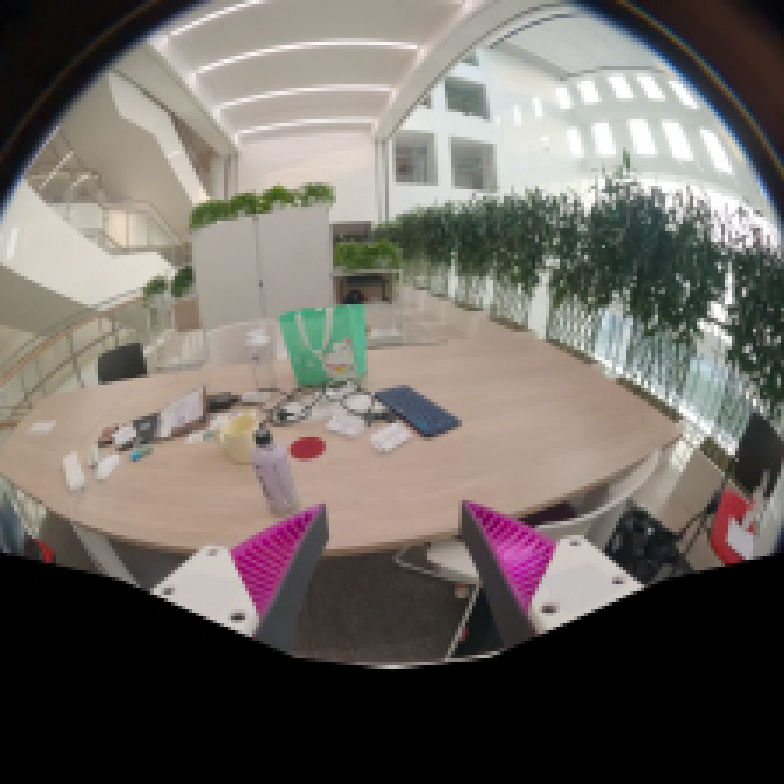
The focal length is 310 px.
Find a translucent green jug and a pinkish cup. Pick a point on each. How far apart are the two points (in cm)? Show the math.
Translucent green jug: pixel (323, 344), depth ≈ 97.5 cm
Pinkish cup: pixel (274, 481), depth ≈ 47.7 cm
Difference in the image plane ≈ 30.5 cm
Depth difference = 97.5 − 47.7 = 49.8 cm
Distance = √(difference in the image plane² + depth difference²) = √(30.5² + 49.8²) = 58.4 cm
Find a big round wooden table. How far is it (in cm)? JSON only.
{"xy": [491, 393], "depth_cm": 97.6}
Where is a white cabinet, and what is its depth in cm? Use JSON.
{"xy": [260, 264], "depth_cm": 268.6}
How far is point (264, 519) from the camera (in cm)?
50.5
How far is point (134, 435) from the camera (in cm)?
70.8
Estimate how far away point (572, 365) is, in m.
1.21
